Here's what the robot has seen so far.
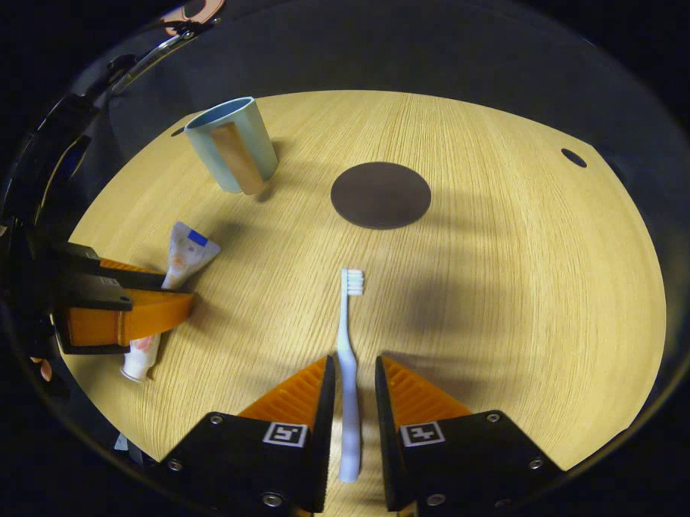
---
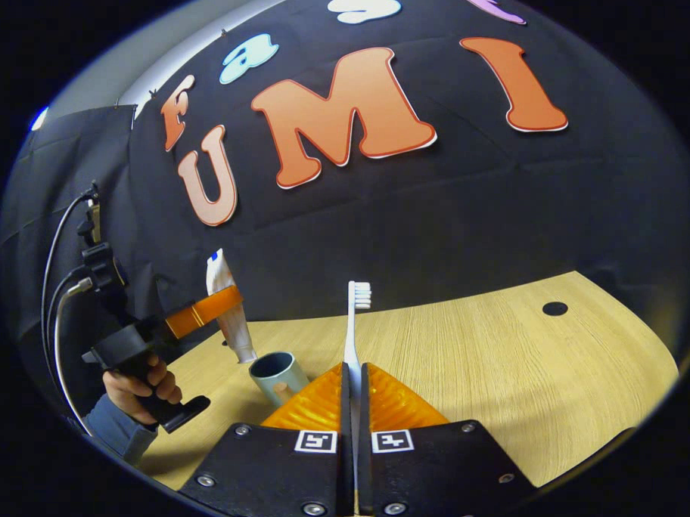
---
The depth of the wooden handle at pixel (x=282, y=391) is 21.2 cm.
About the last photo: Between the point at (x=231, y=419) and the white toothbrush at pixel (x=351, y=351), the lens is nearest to the white toothbrush at pixel (x=351, y=351).
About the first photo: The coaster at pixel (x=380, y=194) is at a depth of 18.9 cm.
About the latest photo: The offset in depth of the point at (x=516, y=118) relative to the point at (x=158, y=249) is -47.2 cm.
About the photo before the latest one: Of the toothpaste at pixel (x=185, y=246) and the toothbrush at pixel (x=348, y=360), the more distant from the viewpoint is the toothpaste.
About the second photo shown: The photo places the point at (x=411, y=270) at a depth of 48.9 cm.
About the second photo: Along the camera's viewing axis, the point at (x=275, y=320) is 68.0 cm out.
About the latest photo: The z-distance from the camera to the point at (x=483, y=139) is 34.0 cm.
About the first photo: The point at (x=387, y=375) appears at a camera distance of 10.9 cm.
